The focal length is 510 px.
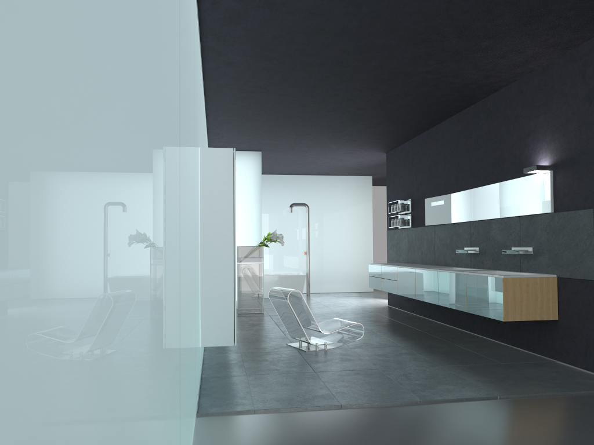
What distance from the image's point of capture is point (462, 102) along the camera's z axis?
27.3ft

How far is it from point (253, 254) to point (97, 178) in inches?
423

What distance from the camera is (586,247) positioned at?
19.3 feet

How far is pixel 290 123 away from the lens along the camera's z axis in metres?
9.63

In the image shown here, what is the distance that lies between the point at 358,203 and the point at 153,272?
50.6ft

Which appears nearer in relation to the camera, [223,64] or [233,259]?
[233,259]

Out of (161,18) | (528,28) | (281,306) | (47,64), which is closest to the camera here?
(47,64)

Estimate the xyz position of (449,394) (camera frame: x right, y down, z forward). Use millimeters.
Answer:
(1482, 1571, 5007)

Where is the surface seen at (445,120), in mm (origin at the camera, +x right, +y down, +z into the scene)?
(2750, -2100, 9507)

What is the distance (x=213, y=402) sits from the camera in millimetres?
4803

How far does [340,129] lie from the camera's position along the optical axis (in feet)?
33.4

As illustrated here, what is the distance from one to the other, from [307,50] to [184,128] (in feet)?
11.8

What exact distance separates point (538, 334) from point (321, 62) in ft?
14.9

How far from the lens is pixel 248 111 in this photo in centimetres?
879

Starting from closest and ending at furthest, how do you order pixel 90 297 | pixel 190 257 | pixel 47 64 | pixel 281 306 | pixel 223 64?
pixel 47 64
pixel 90 297
pixel 190 257
pixel 223 64
pixel 281 306

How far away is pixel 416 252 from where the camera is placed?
35.6 feet

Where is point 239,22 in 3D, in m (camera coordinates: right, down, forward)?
(-0.59, -2.19, 5.34)

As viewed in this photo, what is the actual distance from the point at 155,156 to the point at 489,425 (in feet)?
12.5

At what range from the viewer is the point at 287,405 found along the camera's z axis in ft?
15.5

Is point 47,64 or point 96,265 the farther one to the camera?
point 96,265

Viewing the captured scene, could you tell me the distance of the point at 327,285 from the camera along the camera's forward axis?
1642 centimetres

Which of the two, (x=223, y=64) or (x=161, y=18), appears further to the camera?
(x=223, y=64)

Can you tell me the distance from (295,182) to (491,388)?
11.8m
